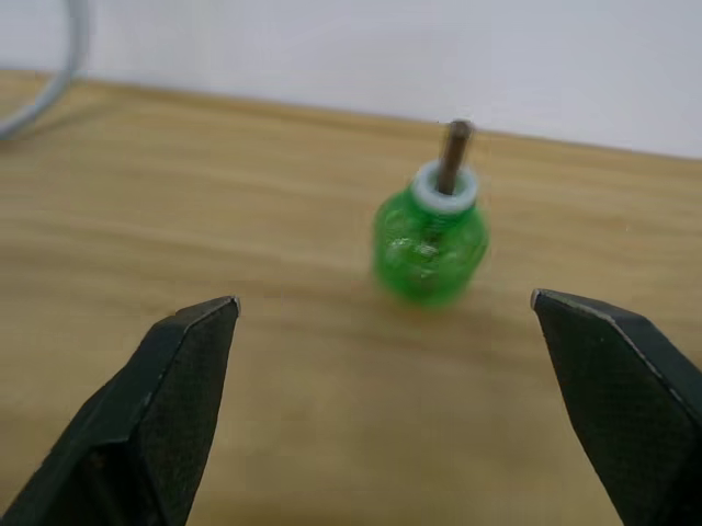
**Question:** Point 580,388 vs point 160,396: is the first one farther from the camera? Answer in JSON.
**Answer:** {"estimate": true}

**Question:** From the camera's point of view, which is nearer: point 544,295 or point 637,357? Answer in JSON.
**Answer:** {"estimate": "point 637,357"}

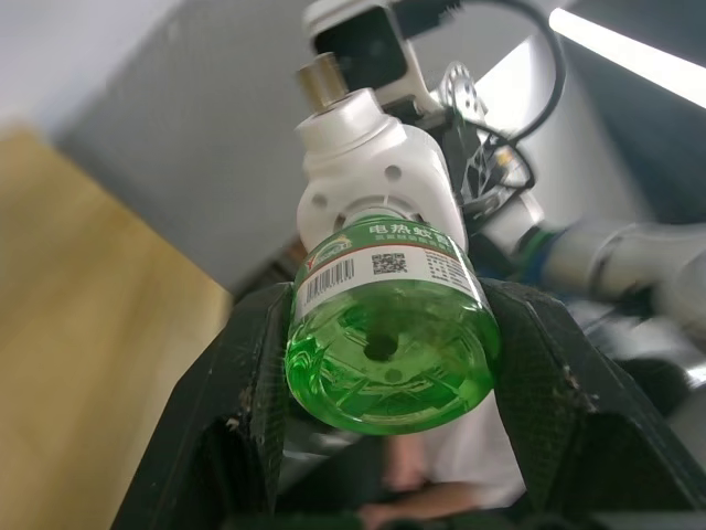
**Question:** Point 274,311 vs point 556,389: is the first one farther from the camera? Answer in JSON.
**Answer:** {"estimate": true}

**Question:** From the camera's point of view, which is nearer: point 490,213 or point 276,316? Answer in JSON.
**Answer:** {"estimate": "point 276,316"}

